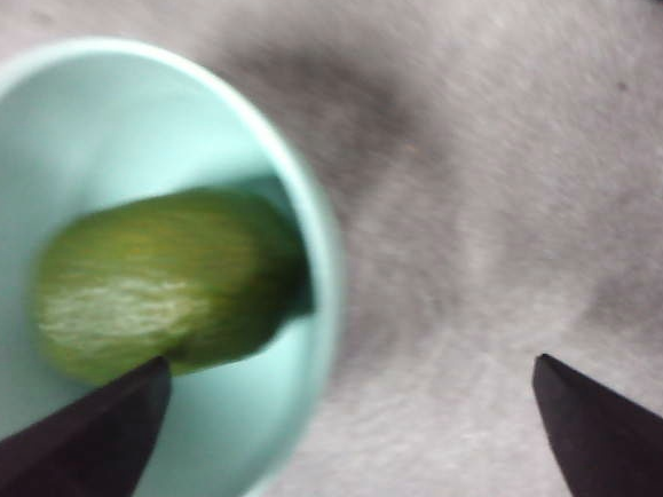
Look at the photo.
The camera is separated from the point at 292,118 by sixteen centimetres.
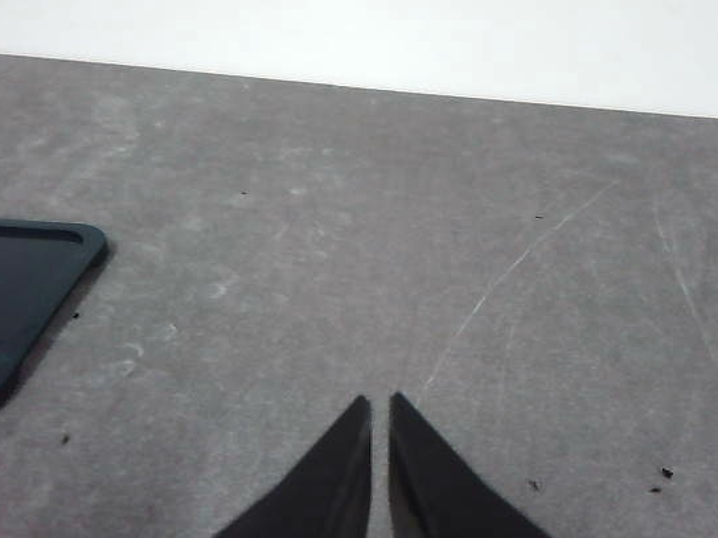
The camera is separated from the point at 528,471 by twenty-six centimetres.
